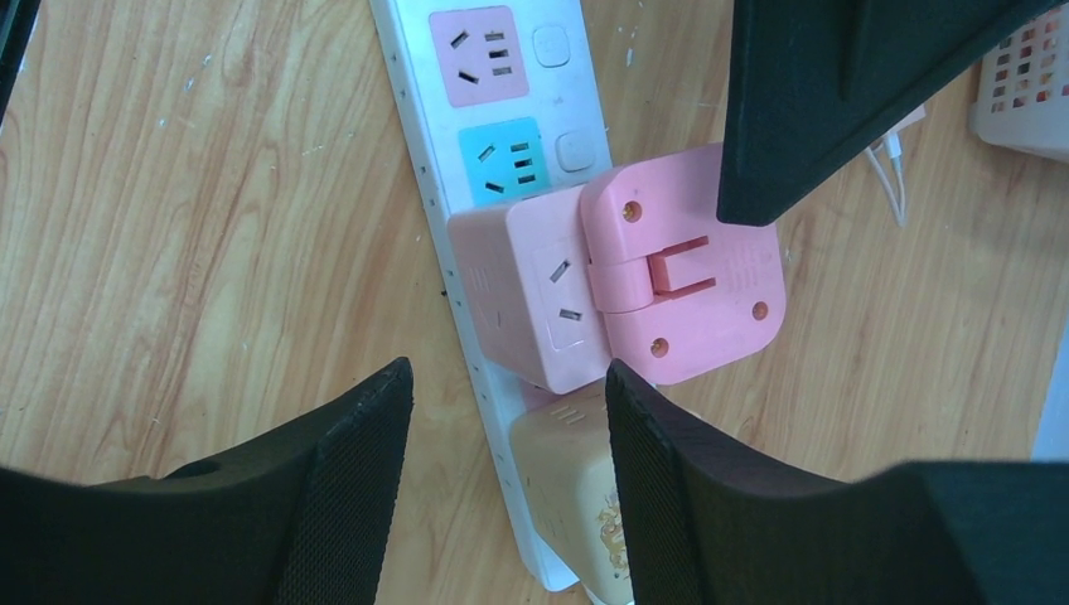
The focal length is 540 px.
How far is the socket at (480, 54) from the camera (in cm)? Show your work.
True size ≈ 3.3 cm
Endpoints: (439, 62), (520, 47)
Apparent size = sqrt((520 - 439)^2 + (62 - 47)^2) = 82 px
Depth = focal length * true size / apparent size = 540 * 3.3 / 82 = 21.7 cm
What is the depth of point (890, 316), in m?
0.37
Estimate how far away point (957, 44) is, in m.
0.10
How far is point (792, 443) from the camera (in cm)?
34.2
